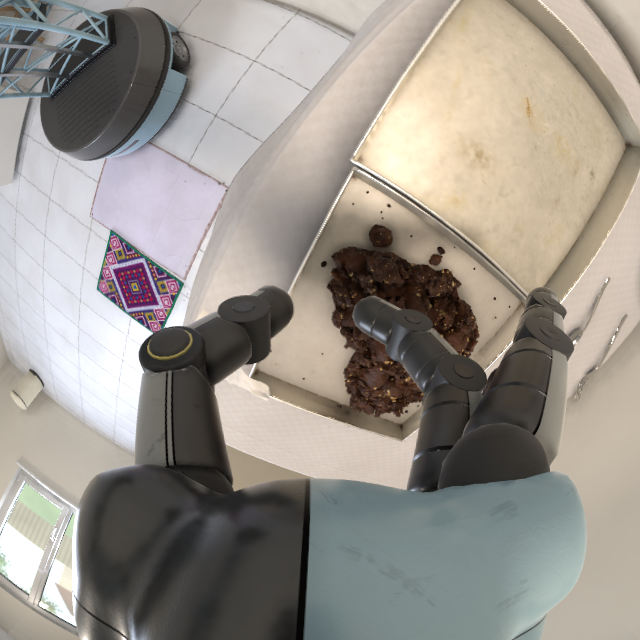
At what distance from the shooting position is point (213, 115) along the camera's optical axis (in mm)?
759

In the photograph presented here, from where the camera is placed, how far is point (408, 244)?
25.7cm

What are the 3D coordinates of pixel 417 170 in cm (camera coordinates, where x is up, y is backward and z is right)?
(13.7, -21.8, 8.9)

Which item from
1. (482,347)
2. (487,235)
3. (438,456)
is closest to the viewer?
(438,456)

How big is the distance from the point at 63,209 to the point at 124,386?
4.086 feet

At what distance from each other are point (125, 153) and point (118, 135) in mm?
197

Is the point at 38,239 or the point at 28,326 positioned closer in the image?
the point at 38,239

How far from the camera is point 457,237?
21.7 cm

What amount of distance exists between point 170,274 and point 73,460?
2477 millimetres

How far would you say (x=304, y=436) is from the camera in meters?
0.439

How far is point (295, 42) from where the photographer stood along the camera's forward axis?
1.987 ft

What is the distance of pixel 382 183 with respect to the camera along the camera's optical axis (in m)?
0.199

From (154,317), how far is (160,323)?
0.045 meters

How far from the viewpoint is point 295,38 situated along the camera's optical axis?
59.6cm

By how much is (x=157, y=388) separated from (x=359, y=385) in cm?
27.7

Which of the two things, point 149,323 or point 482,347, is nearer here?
point 482,347

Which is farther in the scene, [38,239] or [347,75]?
[38,239]

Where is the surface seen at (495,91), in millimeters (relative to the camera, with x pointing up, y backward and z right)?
(218, -161, 167)

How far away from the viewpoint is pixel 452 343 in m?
0.265

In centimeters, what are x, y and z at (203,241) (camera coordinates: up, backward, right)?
(32.0, -103.0, -47.4)

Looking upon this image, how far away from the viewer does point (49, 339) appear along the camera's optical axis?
1.436m

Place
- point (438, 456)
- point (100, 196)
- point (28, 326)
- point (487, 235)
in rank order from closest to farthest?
1. point (438, 456)
2. point (487, 235)
3. point (100, 196)
4. point (28, 326)

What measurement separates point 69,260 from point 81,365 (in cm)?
91.3
